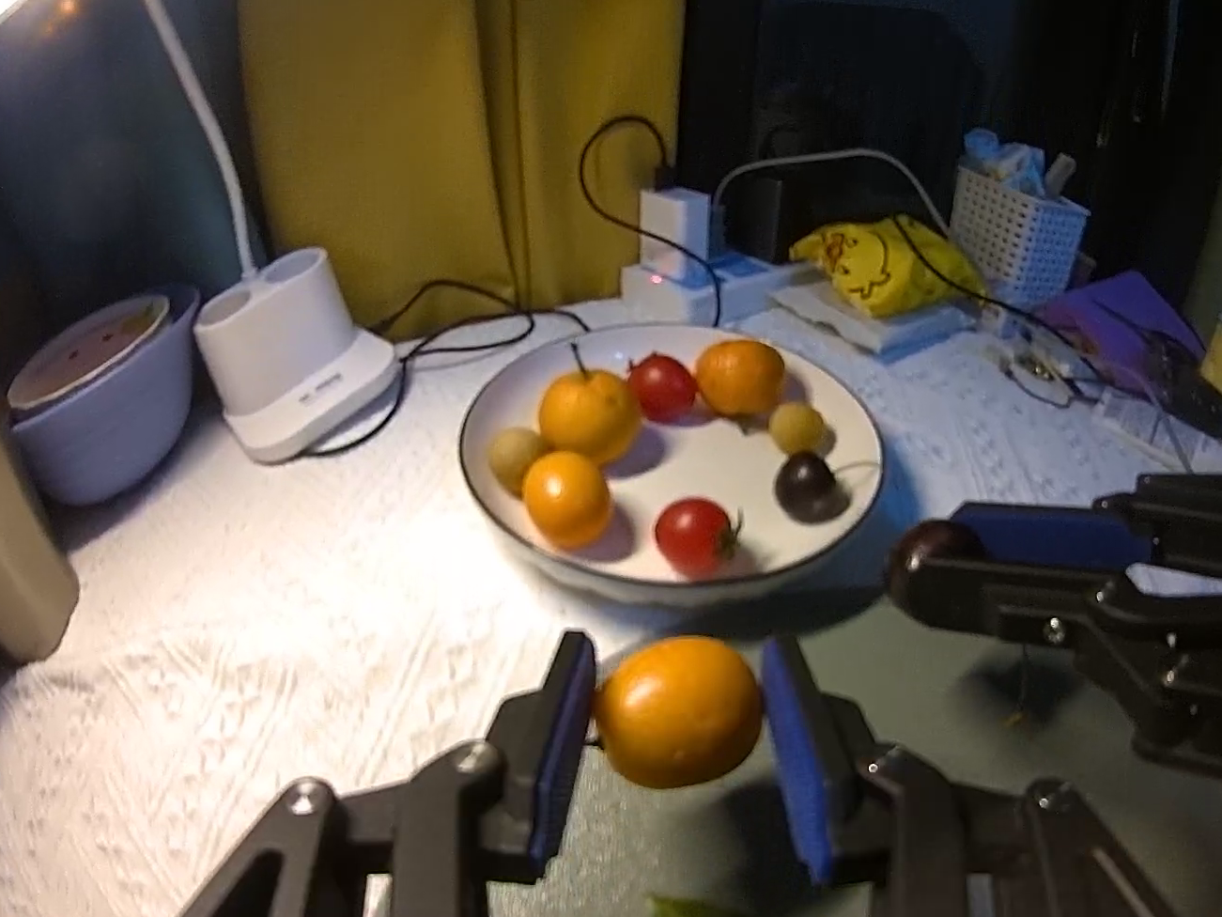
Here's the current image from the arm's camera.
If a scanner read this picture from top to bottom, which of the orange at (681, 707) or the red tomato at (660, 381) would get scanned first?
the red tomato
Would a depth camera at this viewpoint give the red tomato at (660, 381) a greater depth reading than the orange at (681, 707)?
yes
